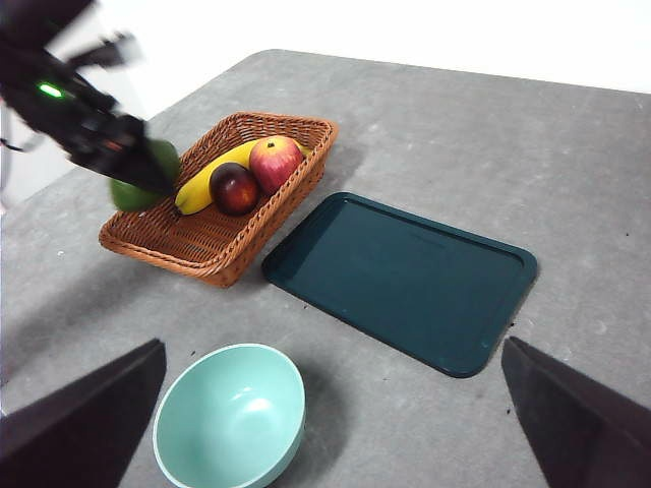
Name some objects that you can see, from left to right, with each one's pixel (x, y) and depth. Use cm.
yellow banana: [194, 195], 59.5 cm
brown wicker basket: [211, 246], 56.6 cm
mint green bowl: [235, 417], 39.7 cm
red apple: [273, 160], 57.0 cm
dark green tray: [444, 296], 45.8 cm

